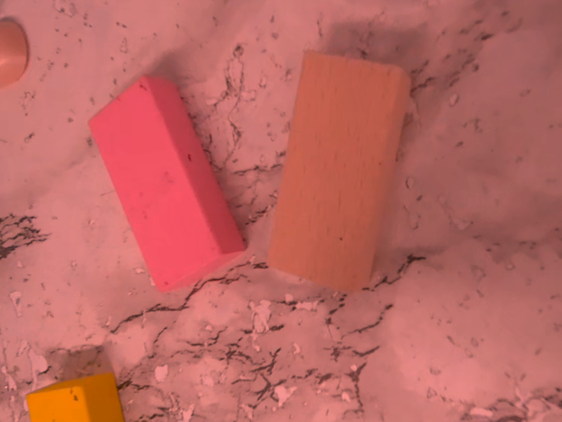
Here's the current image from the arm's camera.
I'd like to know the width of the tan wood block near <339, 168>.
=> Approximately 3.2 centimetres.
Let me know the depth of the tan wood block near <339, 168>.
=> Approximately 13.3 centimetres.
